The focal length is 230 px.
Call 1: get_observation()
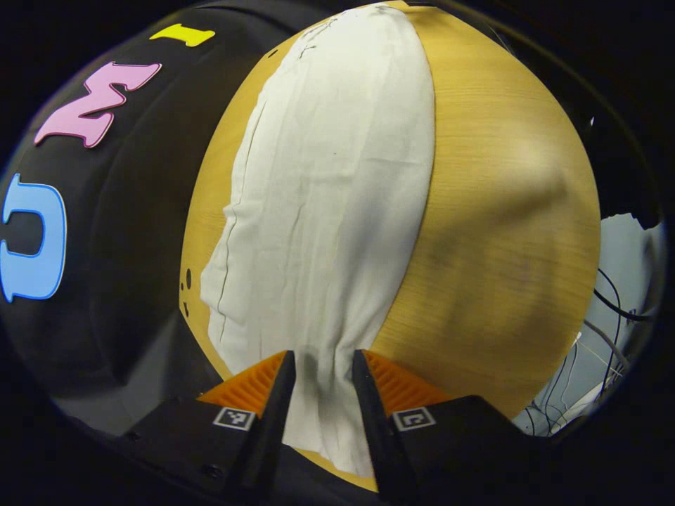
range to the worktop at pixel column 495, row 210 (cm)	10
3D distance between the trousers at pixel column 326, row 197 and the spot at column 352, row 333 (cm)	12
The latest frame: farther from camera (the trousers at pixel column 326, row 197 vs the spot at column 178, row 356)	spot at column 178, row 356
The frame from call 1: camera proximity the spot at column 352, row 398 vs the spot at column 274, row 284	spot at column 352, row 398
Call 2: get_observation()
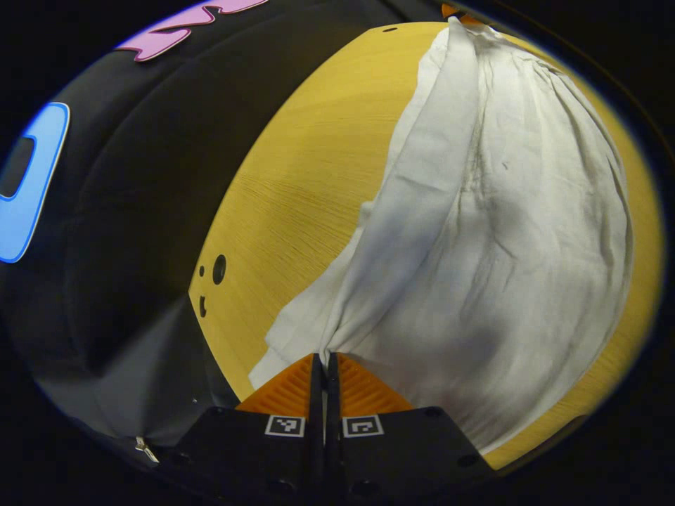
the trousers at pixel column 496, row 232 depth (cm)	11
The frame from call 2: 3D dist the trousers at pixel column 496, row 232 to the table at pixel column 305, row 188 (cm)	21
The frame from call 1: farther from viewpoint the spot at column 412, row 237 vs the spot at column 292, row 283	spot at column 292, row 283
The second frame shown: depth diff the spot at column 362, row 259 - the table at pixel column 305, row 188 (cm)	-10
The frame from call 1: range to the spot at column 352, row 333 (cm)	14
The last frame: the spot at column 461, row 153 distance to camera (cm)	14
